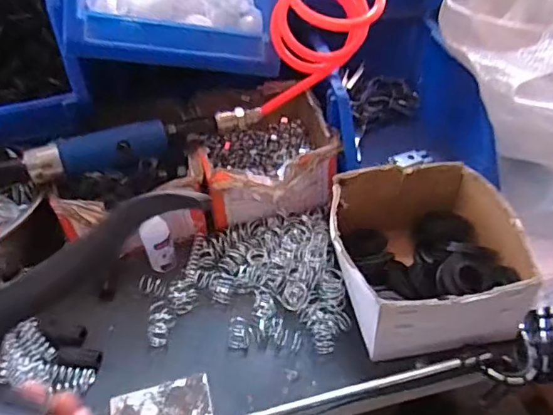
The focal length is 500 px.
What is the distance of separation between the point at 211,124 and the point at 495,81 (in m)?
0.257

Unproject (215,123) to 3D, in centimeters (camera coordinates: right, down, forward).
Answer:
(-5.9, -8.2, 49.0)

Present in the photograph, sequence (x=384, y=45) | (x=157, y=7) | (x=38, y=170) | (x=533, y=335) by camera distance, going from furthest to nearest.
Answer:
(x=384, y=45) → (x=157, y=7) → (x=38, y=170) → (x=533, y=335)

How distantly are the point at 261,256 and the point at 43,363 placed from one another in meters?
0.201

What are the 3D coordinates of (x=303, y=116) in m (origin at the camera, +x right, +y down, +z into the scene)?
(0.031, -0.107, 0.594)

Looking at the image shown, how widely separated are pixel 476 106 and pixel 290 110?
0.214 m

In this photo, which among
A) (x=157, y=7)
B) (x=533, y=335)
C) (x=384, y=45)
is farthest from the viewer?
(x=384, y=45)

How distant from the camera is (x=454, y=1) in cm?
48.4

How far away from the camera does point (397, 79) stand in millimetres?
626

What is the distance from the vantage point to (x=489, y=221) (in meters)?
0.428

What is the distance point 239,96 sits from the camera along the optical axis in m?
0.581

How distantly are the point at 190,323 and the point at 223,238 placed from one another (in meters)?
0.089

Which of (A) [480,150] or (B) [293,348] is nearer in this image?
(B) [293,348]

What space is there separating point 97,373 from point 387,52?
18.33 inches

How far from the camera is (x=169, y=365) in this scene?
0.410 metres

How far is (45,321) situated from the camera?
1.454 feet

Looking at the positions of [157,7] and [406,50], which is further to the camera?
[406,50]

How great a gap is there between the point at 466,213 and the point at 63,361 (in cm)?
37.0

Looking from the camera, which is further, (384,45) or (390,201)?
(384,45)

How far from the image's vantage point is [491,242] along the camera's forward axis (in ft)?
1.411

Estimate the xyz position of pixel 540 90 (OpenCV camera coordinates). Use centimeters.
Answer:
(21.6, -9.6, 41.2)

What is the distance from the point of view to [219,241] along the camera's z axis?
485 mm

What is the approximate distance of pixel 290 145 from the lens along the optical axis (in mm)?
576
